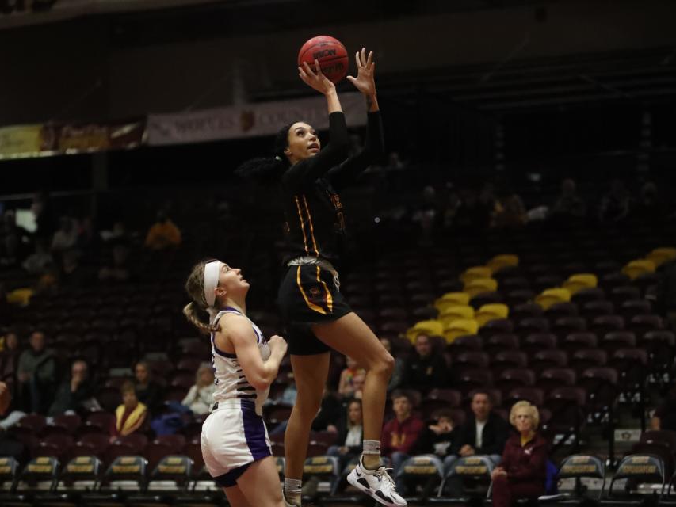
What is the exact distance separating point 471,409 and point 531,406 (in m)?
1.59

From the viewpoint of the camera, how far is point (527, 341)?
43.0 feet

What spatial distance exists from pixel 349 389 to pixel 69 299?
7.61m

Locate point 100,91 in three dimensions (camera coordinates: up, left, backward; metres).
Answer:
(3.29, 4.82, -23.54)

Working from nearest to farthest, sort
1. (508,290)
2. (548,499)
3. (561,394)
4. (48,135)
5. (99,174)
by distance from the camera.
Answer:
(548,499), (561,394), (508,290), (48,135), (99,174)

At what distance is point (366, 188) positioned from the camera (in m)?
19.5

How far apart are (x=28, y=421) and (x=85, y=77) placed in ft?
37.0

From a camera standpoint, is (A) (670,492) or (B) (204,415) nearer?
(A) (670,492)

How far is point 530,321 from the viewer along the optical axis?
13.6m

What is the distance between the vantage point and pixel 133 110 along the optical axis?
23.5 meters

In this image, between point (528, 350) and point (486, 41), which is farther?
point (486, 41)

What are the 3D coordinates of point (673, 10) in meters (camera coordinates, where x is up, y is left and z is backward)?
(4.10, -5.65, -19.55)

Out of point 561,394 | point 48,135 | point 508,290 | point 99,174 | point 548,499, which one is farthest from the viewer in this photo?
point 99,174

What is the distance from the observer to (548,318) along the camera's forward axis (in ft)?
45.6

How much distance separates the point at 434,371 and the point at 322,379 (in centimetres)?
698

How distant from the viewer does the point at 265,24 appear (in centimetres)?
2225

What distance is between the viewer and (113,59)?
78.2 feet

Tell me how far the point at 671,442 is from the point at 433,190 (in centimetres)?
928

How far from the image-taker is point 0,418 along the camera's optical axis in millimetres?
15065

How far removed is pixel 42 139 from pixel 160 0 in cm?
338

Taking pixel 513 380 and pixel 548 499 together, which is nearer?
pixel 548 499

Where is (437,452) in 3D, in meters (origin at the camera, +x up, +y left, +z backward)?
(-1.91, -0.95, -11.11)

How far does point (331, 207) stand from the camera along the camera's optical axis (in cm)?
568
